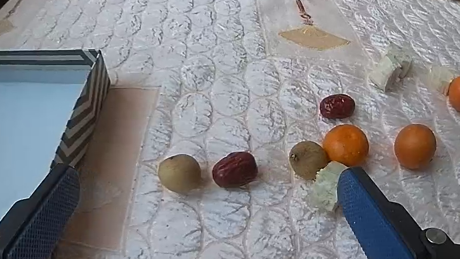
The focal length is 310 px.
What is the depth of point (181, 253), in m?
0.157
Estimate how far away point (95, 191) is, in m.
0.185
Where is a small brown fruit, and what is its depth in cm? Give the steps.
Location: (306, 157)
Opposite edges: (294, 172), (320, 146)
Size in pixels = √((320 - 294)² + (172 - 146)²) = 37 px
Physical size ≈ 2.3 cm
Depth = focal length · physical size / size in pixels = 310 · 2.3 / 37 = 19.3 cm
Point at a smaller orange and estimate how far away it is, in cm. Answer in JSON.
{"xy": [345, 146], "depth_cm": 18.2}
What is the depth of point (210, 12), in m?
0.336
